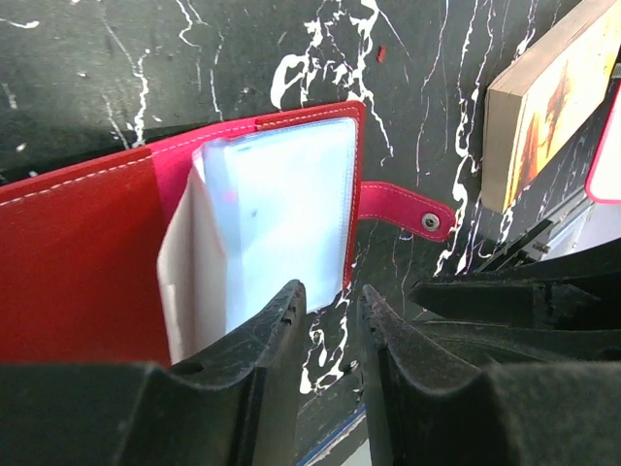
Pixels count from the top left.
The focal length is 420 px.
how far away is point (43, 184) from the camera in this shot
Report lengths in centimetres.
Around 11.2 cm.

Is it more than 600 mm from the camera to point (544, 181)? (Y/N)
N

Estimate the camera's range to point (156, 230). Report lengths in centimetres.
The depth is 14.0 cm.

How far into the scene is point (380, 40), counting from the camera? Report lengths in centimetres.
Approximately 18.2 cm.

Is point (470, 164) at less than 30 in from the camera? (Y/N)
Y

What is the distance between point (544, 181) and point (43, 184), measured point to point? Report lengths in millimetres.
I get 440 mm.

